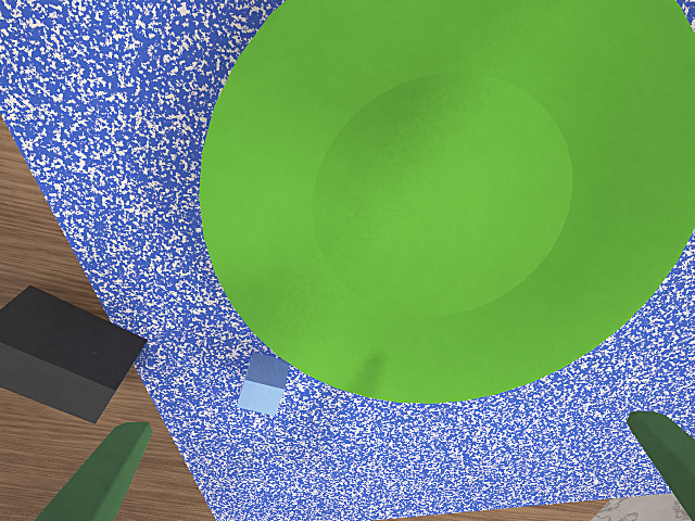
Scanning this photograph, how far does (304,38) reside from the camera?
0.144 metres

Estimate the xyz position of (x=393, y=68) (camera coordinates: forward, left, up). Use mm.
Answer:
(160, -18, 75)

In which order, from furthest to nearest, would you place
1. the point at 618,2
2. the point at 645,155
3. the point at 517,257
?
the point at 517,257 → the point at 645,155 → the point at 618,2

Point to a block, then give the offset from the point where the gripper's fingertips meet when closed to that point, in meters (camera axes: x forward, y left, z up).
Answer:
[63,354], offset (0.107, 0.146, -0.009)

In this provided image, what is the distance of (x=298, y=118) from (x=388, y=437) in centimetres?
21.4

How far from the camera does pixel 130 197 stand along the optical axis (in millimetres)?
191

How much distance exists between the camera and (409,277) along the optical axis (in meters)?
0.210

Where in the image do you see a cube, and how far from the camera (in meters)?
[263,384], 0.221 meters

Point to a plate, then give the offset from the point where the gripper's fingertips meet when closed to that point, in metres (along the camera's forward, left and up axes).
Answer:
(450, 186), offset (0.096, -0.037, 0.070)

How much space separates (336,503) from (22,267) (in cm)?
26.1

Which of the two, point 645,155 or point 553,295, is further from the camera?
point 553,295

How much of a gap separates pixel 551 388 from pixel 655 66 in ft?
0.605

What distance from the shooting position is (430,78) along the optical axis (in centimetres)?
16.4

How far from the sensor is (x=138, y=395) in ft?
0.837

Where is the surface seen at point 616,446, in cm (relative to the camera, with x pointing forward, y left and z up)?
(28.4, -18.6, -12.9)

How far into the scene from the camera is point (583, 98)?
0.165 metres

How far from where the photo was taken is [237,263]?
0.612 ft

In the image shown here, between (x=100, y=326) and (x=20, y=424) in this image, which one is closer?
(x=100, y=326)

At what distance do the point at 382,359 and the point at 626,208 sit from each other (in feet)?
0.448

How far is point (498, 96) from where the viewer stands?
6.61 inches
